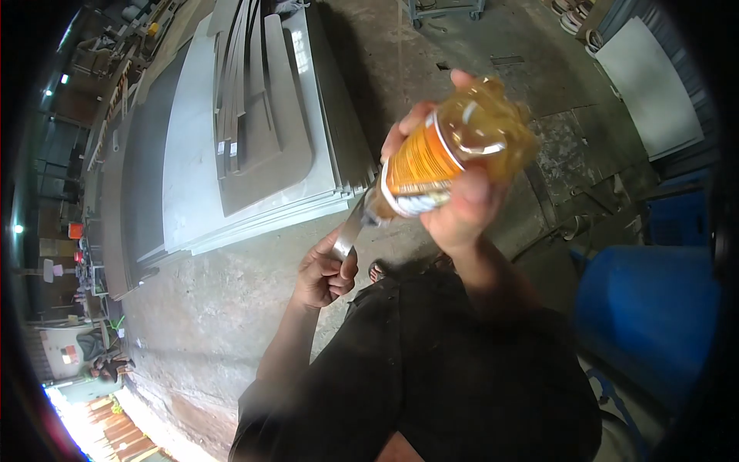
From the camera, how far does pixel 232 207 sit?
923 millimetres

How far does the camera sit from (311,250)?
31.9cm

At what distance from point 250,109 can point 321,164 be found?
1.503ft

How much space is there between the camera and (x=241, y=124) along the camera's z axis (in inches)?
34.39

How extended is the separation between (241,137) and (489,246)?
103.2cm

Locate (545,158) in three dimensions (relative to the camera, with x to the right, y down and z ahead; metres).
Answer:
(1.193, -0.454, 1.211)

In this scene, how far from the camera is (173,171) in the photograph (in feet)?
3.786

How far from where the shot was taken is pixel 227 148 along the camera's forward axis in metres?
0.873

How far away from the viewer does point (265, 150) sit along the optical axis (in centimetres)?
88.5

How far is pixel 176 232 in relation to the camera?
3.509ft

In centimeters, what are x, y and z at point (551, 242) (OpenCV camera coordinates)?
(117.0, 10.7, 117.4)

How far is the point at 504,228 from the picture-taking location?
124.2 cm

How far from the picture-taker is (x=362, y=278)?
1.474 meters

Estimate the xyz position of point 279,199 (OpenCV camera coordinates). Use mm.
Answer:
(-361, -106, 901)
